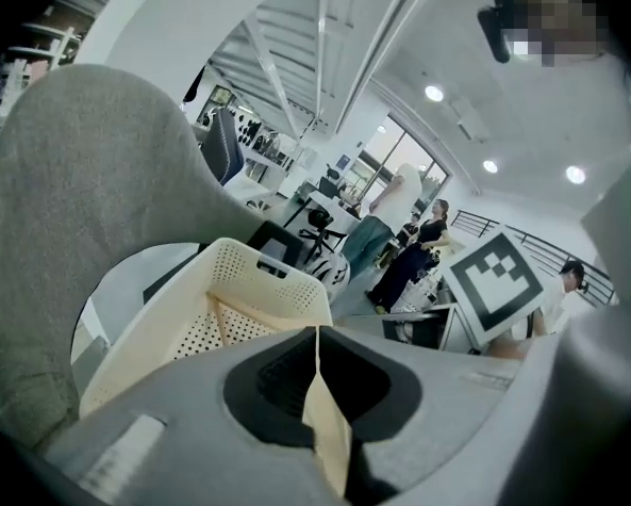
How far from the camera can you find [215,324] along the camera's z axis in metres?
0.282

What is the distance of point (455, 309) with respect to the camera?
8.4 cm

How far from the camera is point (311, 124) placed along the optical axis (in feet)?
5.837

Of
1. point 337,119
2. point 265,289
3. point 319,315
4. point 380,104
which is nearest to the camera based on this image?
point 319,315

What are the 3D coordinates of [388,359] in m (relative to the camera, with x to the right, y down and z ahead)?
(0.033, 0.048, 0.061)

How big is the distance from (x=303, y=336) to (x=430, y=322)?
10.1 centimetres

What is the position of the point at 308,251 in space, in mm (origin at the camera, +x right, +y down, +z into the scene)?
(-100, -14, 2127)

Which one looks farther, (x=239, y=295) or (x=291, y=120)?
(x=291, y=120)

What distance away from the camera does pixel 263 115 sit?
1.402m

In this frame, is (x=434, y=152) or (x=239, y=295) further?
(x=434, y=152)

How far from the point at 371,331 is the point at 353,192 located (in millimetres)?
5552

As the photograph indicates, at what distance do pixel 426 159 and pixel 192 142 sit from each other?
6975 mm

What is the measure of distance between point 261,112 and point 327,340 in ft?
6.684

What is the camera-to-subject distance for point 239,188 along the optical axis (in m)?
1.467

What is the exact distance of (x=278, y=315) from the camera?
1.265 ft

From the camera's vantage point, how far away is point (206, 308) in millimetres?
298

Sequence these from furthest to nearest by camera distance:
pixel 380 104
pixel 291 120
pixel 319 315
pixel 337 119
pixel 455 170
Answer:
pixel 455 170
pixel 380 104
pixel 337 119
pixel 291 120
pixel 319 315

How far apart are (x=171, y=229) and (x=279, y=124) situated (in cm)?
179.8

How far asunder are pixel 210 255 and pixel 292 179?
4.847 metres

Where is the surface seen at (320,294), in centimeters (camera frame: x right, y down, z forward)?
(1.2, 9.3, 35.1)

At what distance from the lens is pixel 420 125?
3929 millimetres

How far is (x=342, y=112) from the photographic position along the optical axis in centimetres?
270.8

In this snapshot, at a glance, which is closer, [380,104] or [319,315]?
[319,315]
